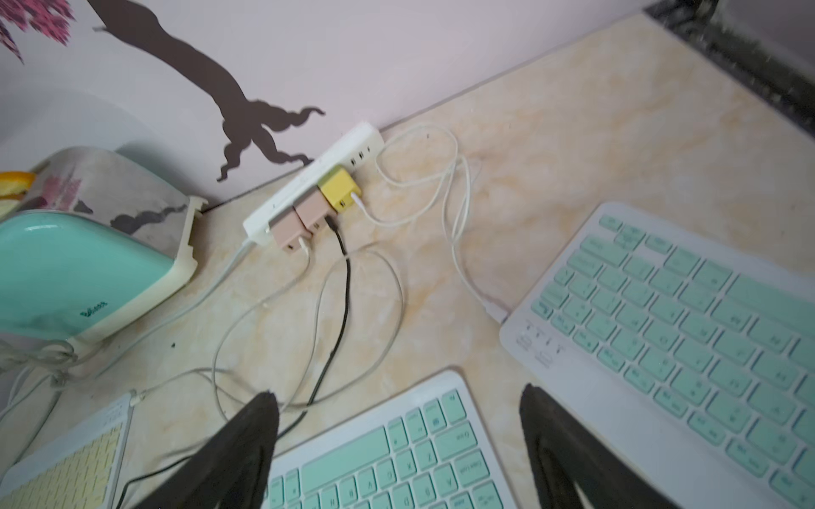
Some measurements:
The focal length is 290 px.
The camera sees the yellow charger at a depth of 38.3 cm.
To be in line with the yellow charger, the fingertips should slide 8.3 cm left.
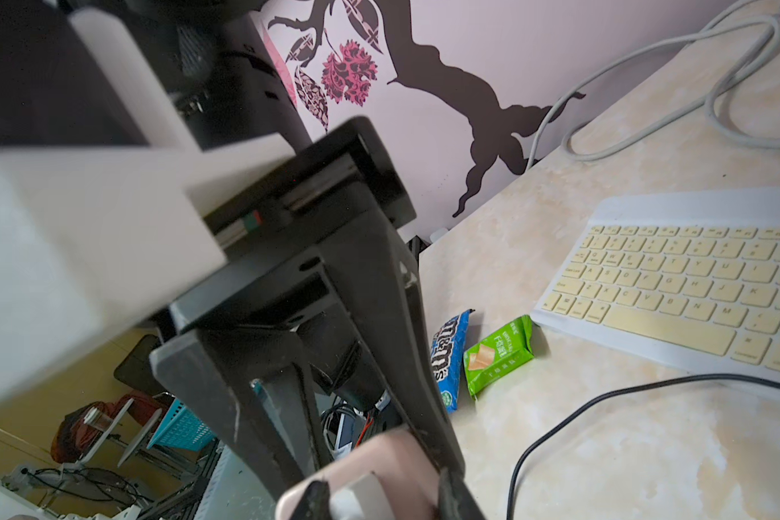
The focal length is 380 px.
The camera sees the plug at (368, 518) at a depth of 8.9 cm.
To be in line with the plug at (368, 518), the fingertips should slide 0.4 cm left.
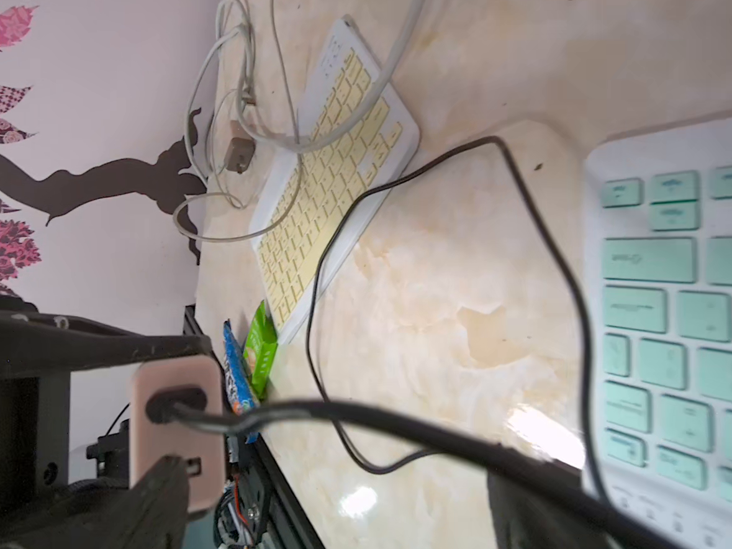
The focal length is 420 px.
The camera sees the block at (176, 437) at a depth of 12.2 cm.
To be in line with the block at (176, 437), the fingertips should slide 4.7 cm left.
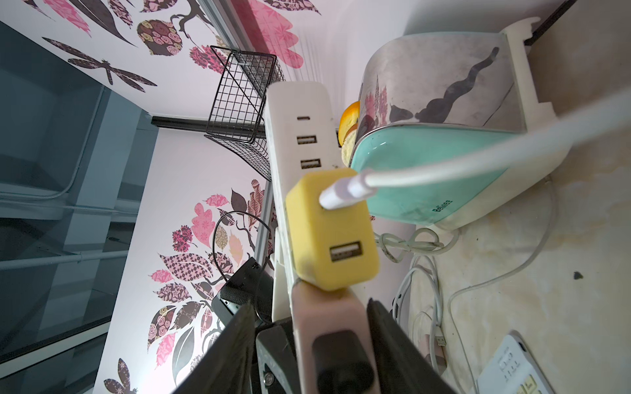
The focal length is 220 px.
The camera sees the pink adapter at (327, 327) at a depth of 7.2 cm.
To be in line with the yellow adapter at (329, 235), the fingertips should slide 0.7 cm right.
